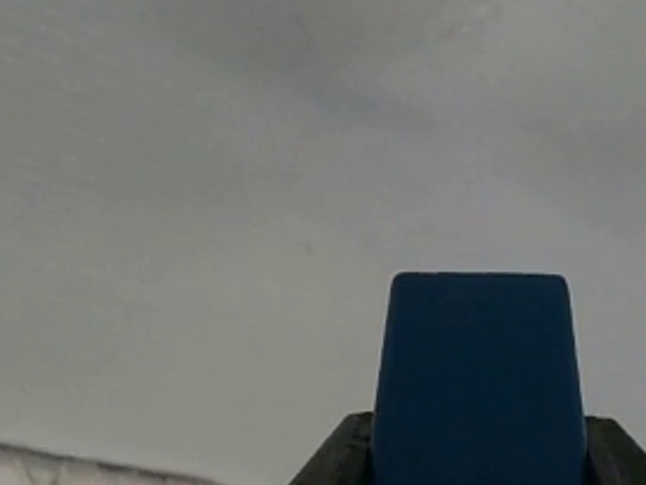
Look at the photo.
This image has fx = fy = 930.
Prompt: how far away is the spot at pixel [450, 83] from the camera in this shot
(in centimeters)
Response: Looks like 18.2 cm.

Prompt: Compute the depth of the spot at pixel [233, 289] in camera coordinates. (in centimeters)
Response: Around 21.8 cm.

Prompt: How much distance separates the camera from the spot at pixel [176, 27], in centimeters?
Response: Maybe 17.1 cm.

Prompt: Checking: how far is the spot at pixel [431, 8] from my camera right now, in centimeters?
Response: 17.0 cm, roughly.

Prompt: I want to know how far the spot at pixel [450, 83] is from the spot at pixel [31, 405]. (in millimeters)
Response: It's about 134 mm.

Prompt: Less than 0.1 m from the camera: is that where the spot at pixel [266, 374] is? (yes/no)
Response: no

